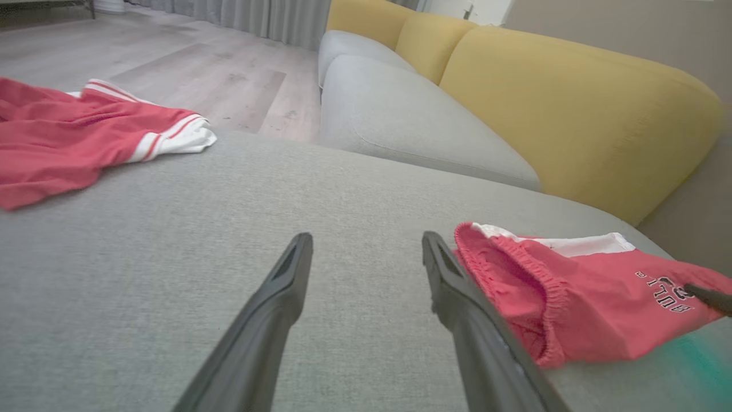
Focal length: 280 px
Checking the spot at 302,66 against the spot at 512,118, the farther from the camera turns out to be the spot at 302,66.
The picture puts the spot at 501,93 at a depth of 1.034 metres.
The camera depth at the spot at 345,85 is 0.937 metres.
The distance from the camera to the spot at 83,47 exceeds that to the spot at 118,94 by 1.154 metres.
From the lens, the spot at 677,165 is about 0.648 metres away.
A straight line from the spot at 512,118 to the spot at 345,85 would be 0.584 metres long.
